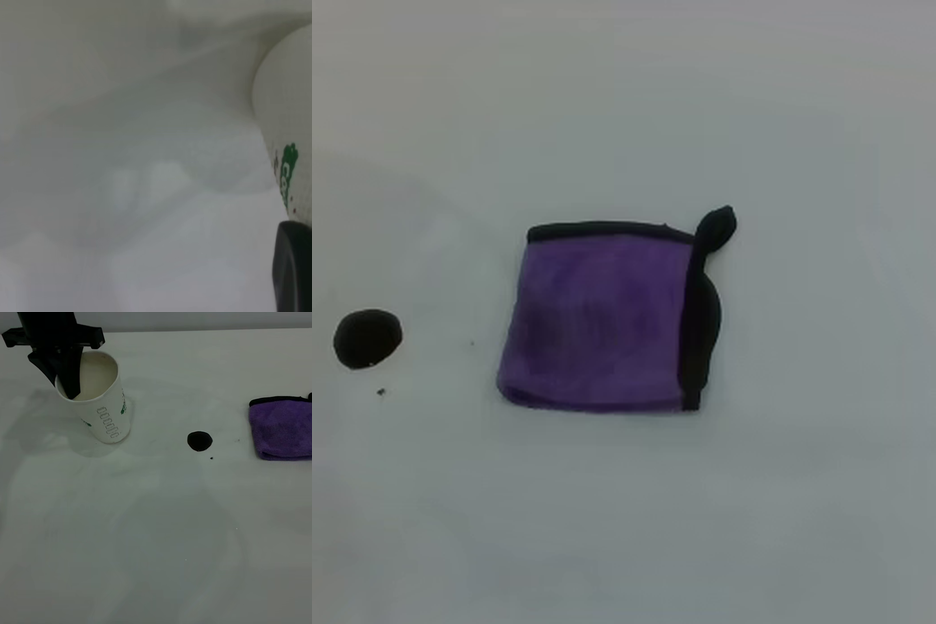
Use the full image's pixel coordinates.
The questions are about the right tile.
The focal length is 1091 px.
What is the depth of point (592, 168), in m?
0.671
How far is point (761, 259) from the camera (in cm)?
62.3
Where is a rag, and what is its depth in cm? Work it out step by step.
Pixel: (598, 322)
Edge pixels: (518, 288), (719, 322)
Size in the image = √((719 − 518)² + (322 − 288)²) = 204 px
Actual size ≈ 11.4 cm
Distance from the camera = focal length × actual size / size in the image = 1091 × 11.4 / 204 = 61.0 cm
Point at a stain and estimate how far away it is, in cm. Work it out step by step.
Pixel: (369, 339)
Edge pixels: (334, 340), (402, 340)
Size in the image = 402 − 334 = 68 px
Actual size ≈ 3.8 cm
Distance from the camera = focal length × actual size / size in the image = 1091 × 3.8 / 68 = 61.0 cm
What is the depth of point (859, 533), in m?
0.527
